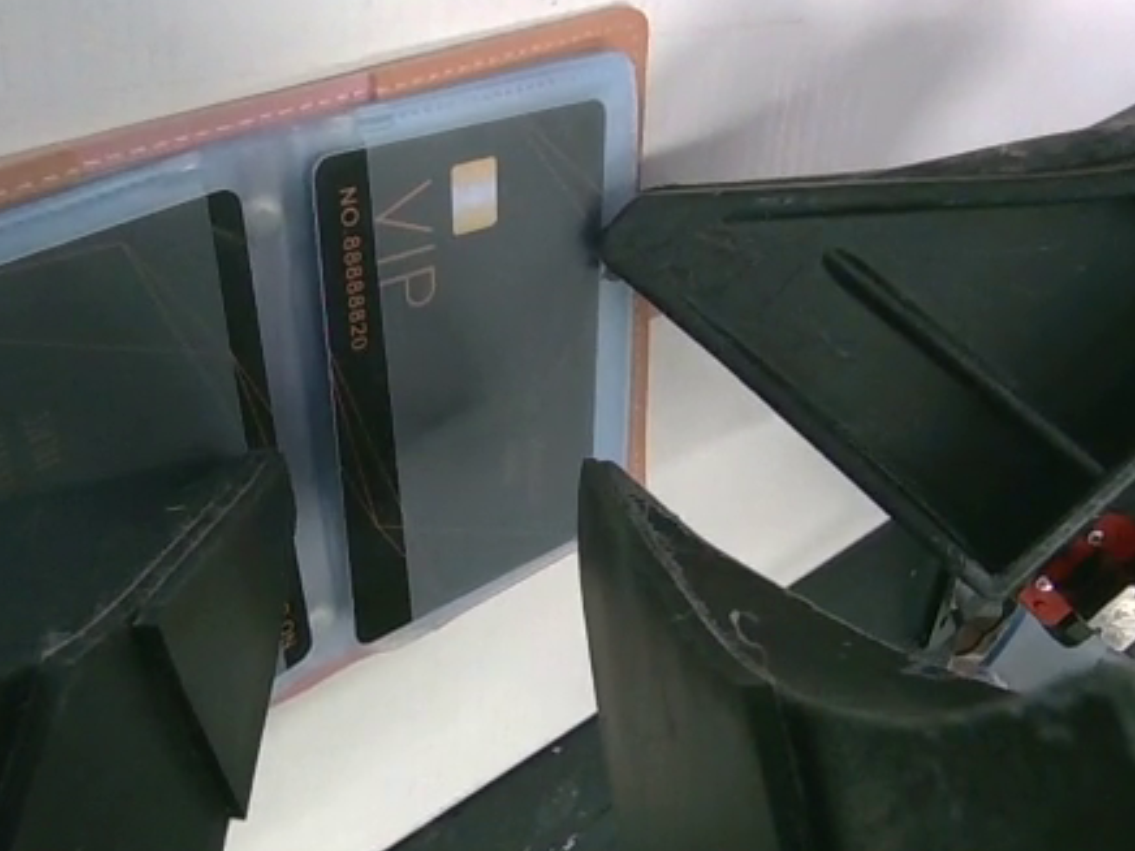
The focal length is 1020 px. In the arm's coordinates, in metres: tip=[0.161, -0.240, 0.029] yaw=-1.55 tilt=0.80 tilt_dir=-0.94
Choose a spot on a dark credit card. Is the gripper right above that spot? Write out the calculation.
Dark credit card: at (456, 232)
Spot straight below the gripper: (353, 418)
Error right in the picture ≈ 0.021 m
Error up in the picture ≈ 0.027 m
Picture right, in the arm's axes = (cos(yaw), sin(yaw)) = (cos(-1.55), sin(-1.55)) = (0.021, -1.000)
Picture up, in the arm's axes = (-sin(yaw), cos(yaw)) = (1.000, 0.021)
Move = error right × picture right + error up × picture up = 0.021 × (0.021, -1.000) + 0.027 × (1.000, 0.021) = (0.027, -0.020) m
Target = tip + move = (0.161, -0.240) + (0.027, -0.020) = (0.188, -0.260) m
Length of the move = √(0.027² + (-0.020)²) = 0.034 m
Lined up (within 0.02 m)? 0.034 ≥ 0.02, so no
